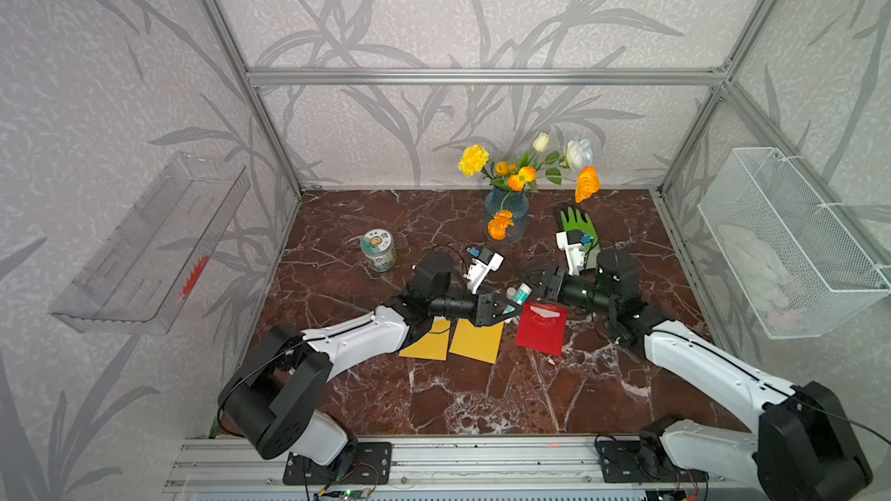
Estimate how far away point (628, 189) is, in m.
1.23
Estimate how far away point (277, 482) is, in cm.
73.4
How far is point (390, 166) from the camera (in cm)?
120.9
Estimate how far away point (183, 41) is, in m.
0.78
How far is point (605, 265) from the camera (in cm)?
63.8
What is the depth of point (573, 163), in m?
0.83
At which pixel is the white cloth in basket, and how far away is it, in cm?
(756, 265), 78.3 cm
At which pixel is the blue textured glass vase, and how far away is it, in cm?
(516, 202), 101.4 cm
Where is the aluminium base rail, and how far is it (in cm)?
(190, 463), 76.2 cm
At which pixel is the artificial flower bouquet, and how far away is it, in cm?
(576, 163), 83.2 cm
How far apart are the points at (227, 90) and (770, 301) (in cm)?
126.4
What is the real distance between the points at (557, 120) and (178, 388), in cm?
108.5
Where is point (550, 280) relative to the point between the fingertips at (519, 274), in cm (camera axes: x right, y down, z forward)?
4.5, -0.1, -8.5
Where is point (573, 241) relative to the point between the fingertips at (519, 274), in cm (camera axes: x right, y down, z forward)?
9.8, -7.0, -4.1
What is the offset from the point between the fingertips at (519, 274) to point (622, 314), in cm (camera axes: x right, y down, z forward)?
15.4, 4.9, -13.8
